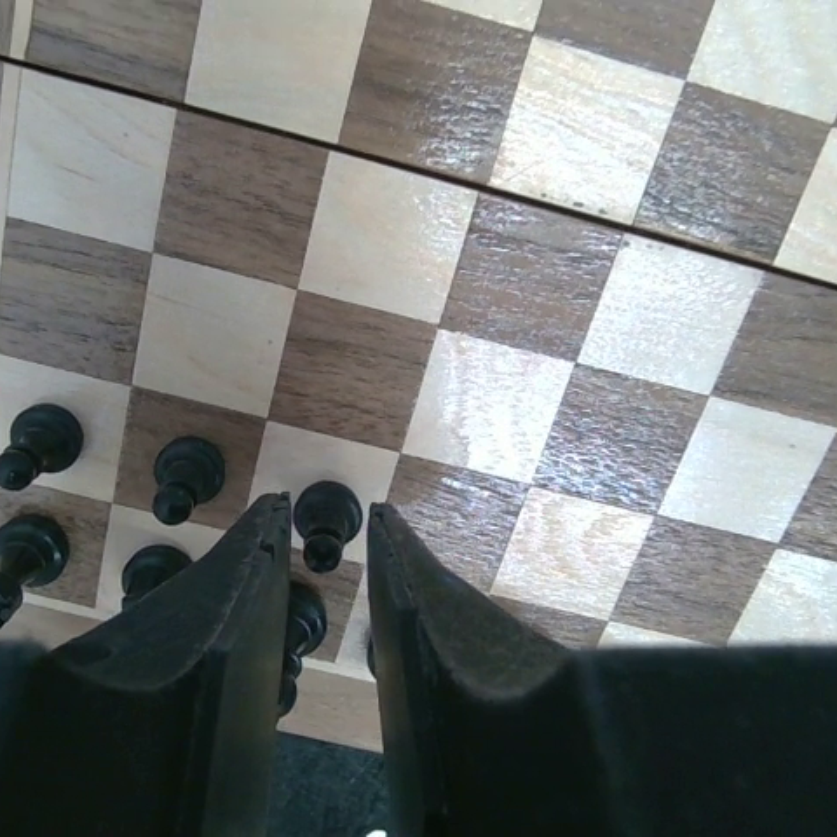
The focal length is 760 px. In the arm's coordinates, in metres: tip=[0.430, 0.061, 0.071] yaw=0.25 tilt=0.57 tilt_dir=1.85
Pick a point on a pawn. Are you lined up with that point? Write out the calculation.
Pawn: at (44, 449)
Going straight down, the gripper lands at: (328, 473)
Error right in the image ≈ -0.060 m
Error up in the image ≈ 0.008 m
Image right, in the arm's axes = (cos(yaw), sin(yaw)) = (cos(0.25), sin(0.25)) = (0.969, 0.247)
Image up, in the arm's axes = (-sin(yaw), cos(yaw)) = (-0.247, 0.969)
Move = error right × image right + error up × image up = -0.060 × (0.969, 0.247) + 0.008 × (-0.247, 0.969) = (-0.060, -0.007) m
Target = tip + move = (0.430, 0.061) + (-0.060, -0.007) = (0.370, 0.054) m
Distance to move = √((-0.060)² + (-0.007)²) = 0.060 m
Lined up (within 0.02 m)? 0.060 ≥ 0.02, so no
